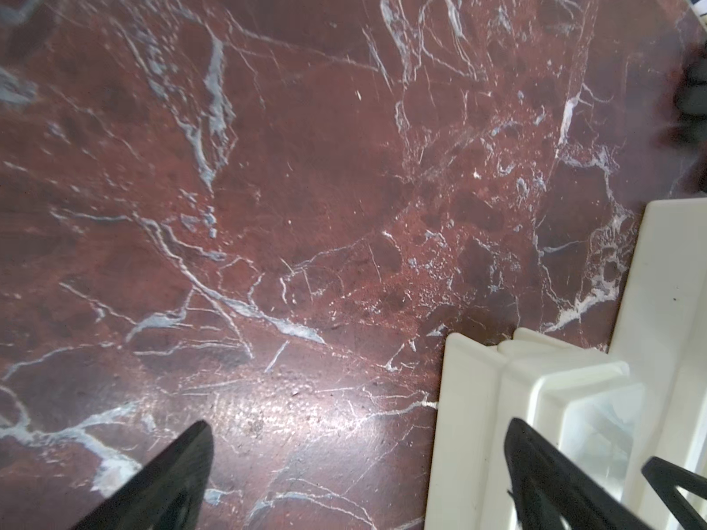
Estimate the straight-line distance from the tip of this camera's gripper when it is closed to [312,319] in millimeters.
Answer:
95

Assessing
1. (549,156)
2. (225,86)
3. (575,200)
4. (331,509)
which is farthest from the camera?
(575,200)

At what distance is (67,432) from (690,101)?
1.774 ft

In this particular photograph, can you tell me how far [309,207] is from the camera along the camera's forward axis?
17.4 centimetres

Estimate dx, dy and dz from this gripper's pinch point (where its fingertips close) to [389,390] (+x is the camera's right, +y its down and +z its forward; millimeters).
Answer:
(25, 35, 119)

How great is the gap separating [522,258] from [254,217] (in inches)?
8.37

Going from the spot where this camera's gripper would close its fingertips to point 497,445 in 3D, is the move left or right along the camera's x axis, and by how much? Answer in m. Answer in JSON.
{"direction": "right", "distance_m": 0.084}

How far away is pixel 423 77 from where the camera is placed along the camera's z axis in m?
0.19

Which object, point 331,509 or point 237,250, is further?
point 331,509

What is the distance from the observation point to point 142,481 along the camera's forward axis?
7.0cm

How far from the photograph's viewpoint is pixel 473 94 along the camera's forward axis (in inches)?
8.08

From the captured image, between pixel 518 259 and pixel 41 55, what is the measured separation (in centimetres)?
30.3

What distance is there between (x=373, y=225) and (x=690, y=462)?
1.105 ft

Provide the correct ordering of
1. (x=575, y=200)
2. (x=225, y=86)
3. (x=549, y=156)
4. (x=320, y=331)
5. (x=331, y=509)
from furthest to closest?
(x=575, y=200) → (x=549, y=156) → (x=331, y=509) → (x=320, y=331) → (x=225, y=86)

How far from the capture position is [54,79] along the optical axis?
126 mm

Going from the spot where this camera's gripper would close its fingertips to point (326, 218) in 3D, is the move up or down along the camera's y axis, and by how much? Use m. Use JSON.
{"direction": "up", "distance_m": 0.076}

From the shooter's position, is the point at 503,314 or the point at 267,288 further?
the point at 503,314

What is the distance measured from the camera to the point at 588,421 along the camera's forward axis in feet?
0.50

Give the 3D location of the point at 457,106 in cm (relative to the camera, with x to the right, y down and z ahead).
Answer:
(7.1, -10.1, 20.2)

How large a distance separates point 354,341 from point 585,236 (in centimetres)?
23.9

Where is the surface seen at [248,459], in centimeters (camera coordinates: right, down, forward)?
(-6.4, 11.1, 18.2)

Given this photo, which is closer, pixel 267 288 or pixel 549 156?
pixel 267 288

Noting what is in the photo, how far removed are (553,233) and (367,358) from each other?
19.3 cm

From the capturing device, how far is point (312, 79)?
6.47 inches

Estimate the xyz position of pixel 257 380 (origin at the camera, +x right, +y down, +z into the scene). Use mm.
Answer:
(-57, 64, 177)

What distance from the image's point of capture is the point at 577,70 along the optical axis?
0.24 metres

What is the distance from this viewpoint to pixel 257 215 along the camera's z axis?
0.16 metres
